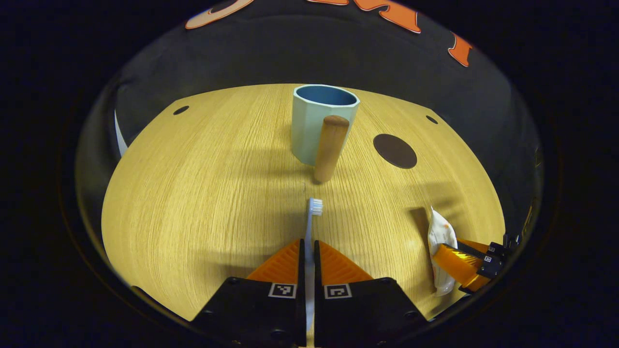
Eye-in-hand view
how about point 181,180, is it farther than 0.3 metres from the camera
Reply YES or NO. NO.
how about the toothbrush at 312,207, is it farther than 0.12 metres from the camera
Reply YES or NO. YES.
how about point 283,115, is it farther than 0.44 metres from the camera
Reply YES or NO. NO.
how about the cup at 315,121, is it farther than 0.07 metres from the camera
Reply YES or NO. YES.
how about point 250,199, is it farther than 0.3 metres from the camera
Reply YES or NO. NO.
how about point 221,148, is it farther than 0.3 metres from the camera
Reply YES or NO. NO.
